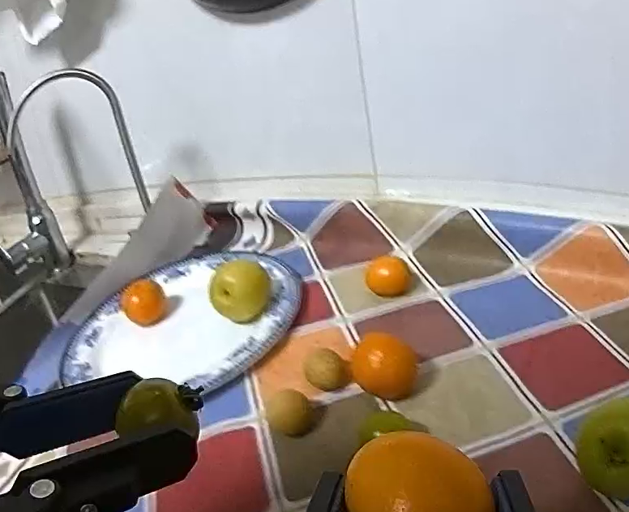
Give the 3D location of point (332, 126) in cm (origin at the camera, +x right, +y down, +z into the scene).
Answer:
(1.4, -12.3, 46.6)

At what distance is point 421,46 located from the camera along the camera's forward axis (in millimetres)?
384

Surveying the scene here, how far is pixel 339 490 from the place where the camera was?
0.345ft

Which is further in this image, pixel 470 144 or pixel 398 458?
pixel 470 144

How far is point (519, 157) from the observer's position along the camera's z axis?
385 millimetres

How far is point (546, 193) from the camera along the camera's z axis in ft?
1.259

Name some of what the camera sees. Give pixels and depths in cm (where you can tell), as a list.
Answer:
- small green fruit [384, 423]
- green apple [625, 447]: 17.5 cm

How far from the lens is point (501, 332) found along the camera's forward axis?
32.2 centimetres

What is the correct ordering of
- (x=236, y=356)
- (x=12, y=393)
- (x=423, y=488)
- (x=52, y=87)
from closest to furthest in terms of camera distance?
(x=423, y=488)
(x=12, y=393)
(x=236, y=356)
(x=52, y=87)

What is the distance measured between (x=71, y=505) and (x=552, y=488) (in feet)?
0.697

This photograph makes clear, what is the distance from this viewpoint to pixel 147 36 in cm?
52.4

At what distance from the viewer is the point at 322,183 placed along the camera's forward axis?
50.4 cm

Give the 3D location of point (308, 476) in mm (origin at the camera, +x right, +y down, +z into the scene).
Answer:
(-6, 117, 250)

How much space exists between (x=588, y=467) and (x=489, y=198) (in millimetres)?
269

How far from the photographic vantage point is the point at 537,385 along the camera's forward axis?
0.270 metres

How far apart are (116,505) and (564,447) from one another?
220 millimetres

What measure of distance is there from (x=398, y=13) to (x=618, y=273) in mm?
275

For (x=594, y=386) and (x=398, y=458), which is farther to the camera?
(x=594, y=386)
